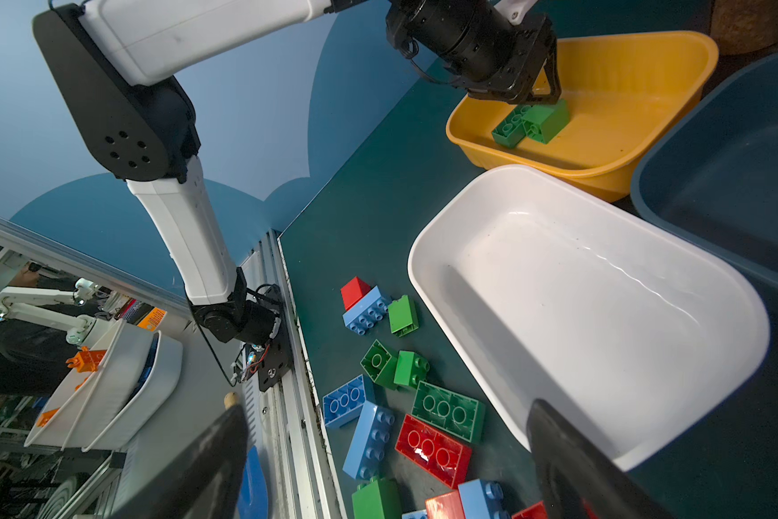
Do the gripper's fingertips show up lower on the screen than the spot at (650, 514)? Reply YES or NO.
NO
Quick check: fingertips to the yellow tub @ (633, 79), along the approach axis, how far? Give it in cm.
30.4 centimeters
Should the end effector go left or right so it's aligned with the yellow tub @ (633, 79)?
right
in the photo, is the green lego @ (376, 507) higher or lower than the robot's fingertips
lower
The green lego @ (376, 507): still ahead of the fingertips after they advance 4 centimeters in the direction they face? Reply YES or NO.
YES
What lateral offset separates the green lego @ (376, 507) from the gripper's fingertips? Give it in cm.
0.2 centimeters to the left
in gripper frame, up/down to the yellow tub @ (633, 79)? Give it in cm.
9.2 centimeters up
